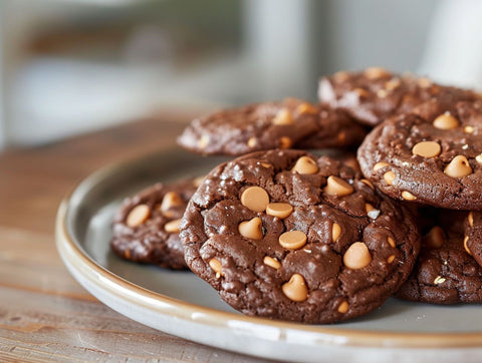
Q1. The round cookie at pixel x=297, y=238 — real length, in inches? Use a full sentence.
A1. The estimated length of the round cookie at pixel x=297, y=238 is 3.1 inches.

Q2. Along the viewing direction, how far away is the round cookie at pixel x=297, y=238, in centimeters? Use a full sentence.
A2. The distance from the camera to the round cookie at pixel x=297, y=238 is 30.9 centimeters.

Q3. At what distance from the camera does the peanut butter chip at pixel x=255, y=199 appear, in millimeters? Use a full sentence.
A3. The z-distance from the camera to the peanut butter chip at pixel x=255, y=199 is 321 millimeters.

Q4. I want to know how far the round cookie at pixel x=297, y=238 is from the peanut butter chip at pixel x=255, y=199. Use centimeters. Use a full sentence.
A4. The real-world distance between the round cookie at pixel x=297, y=238 and the peanut butter chip at pixel x=255, y=199 is approximately 2.3 centimeters.

